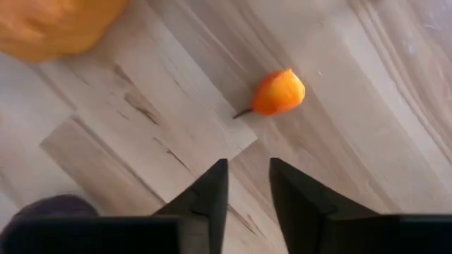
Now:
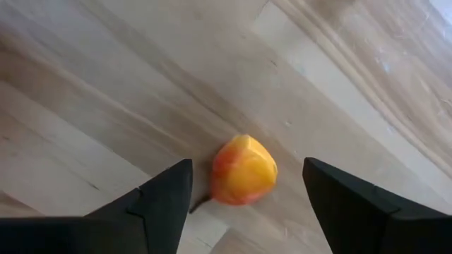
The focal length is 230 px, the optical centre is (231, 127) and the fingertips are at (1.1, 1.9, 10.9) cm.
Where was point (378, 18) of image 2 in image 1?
[415, 7]
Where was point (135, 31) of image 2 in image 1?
out of view
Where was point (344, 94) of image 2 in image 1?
[369, 62]
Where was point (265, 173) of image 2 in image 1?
[295, 93]
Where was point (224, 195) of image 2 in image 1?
[262, 105]
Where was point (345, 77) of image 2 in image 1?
[374, 48]
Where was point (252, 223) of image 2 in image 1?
[274, 140]
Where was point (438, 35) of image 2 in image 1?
out of view
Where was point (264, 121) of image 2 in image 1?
[303, 66]
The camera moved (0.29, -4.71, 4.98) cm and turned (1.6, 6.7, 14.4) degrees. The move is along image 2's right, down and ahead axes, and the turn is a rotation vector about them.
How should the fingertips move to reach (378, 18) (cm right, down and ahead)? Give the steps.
Same point in image 1: (415, 7)
Lens distortion: small
With the camera's turn undone = (415, 7) rotated by (-1.6, -6.7, -14.4) degrees = (342, -12)
Disparity in x = 342 - 378 = -36 px
Pixels from centre = 342 - 231 = 111 px
Depth = (focal length × move right - pixels from centre × move ahead) / disparity = (230 × 0.29 - 111 × 4.98) / (-36) = (66.7 - 552.78) / (-36) = -486.08 / (-36) = 13.5 cm
Right of the camera = (x - centre x) × depth / focal length = (378 - 231) × 13.5 / 230 = 8.6 cm
Down from the camera = (y - centre y) × depth / focal length = (18 - 127) × 13.5 / 230 = -6.4 cm
Offset = (right, down, depth) - fingertips = (8.6, -6.4, 13.5) - (1.1, 1.9, 10.9) = (7.5, -8.3, 2.6) cm
Between the fingers? no
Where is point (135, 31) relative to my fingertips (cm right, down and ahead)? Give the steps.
Same point in image 1: out of view, so can't triangulate
Depth by eye ≈ 11.1 cm
Right of the camera = (x - centre x) × depth / focal length = (135 - 231) × 11.1 / 230 = -4.6 cm
Down from the camera = (y - centre y) × depth / focal length = (31 - 127) × 11.1 / 230 = -4.6 cm
Offset = (right, down, depth) - fingertips = (-4.6, -4.6, 11.1) - (1.1, 1.9, 10.9) = (-5.7, -6.5, 0.2) cm
Between the fingers? no
